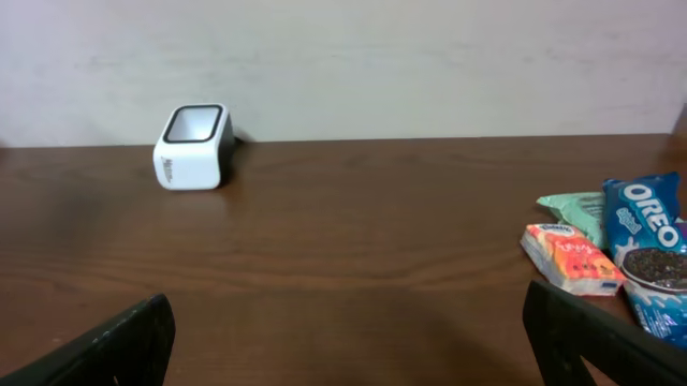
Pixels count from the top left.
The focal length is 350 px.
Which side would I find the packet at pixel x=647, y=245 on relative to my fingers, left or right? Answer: Measured against the claw, the packet at pixel x=647, y=245 lies right.
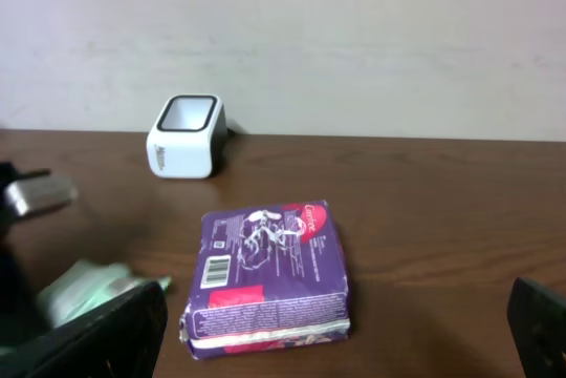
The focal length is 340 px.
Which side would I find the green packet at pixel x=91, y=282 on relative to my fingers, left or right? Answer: Measured against the claw, the green packet at pixel x=91, y=282 lies left.
